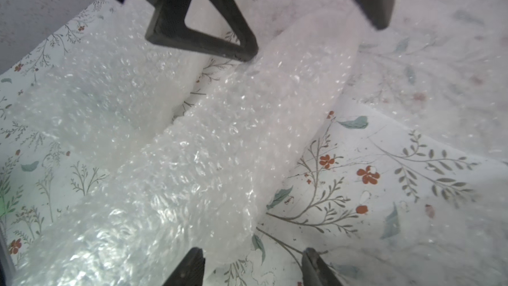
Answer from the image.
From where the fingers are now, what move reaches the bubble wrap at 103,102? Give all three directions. Left: 118 millimetres, up: 53 millimetres, forward: 87 millimetres.
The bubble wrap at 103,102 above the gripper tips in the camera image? Yes.
